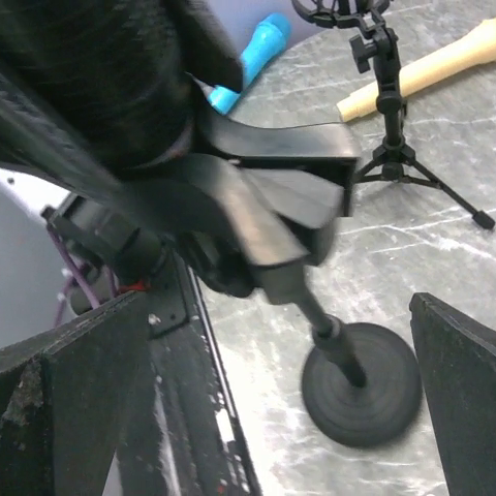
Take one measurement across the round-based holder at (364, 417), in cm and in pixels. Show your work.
Actual size ~ 11.1 cm
Opposite edges: (362, 322), (362, 447)
Size in the image = 447 - 322 = 125 px
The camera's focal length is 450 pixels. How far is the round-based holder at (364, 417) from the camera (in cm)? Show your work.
Distance = focal length * actual size / size in the image = 450 * 11.1 / 125 = 40.0 cm
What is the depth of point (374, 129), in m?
0.554
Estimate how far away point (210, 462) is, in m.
0.415
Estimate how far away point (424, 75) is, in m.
0.543
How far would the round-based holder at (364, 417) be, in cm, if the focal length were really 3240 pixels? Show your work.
Distance = focal length * actual size / size in the image = 3240 * 11.1 / 125 = 287.7 cm
